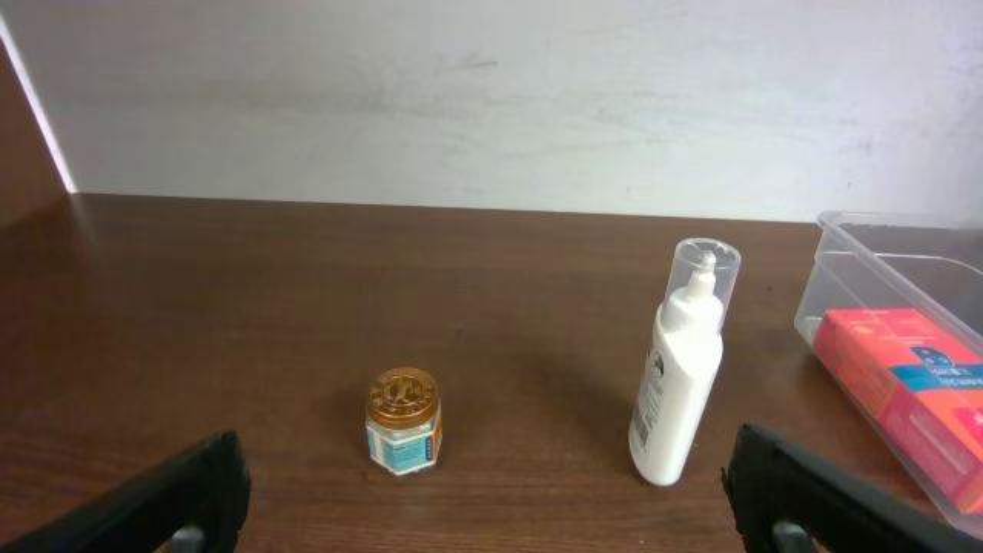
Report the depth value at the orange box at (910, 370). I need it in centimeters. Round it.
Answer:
30 cm from the camera.
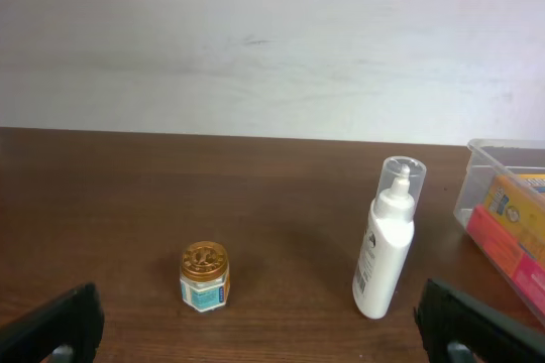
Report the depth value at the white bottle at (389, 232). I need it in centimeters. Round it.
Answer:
24 cm from the camera.
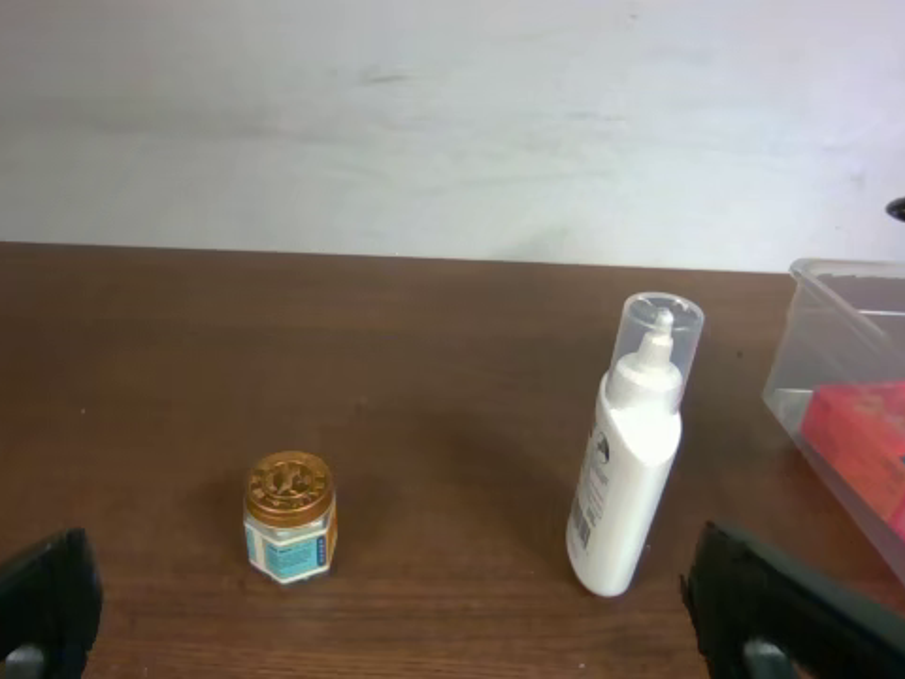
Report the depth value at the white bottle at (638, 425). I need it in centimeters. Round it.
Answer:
24 cm from the camera.
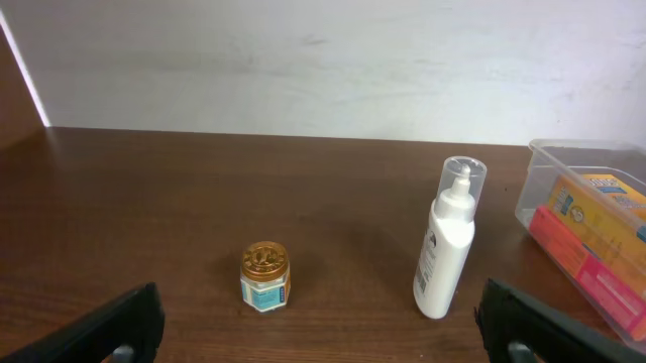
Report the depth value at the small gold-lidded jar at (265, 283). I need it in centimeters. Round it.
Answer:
27 cm from the camera.
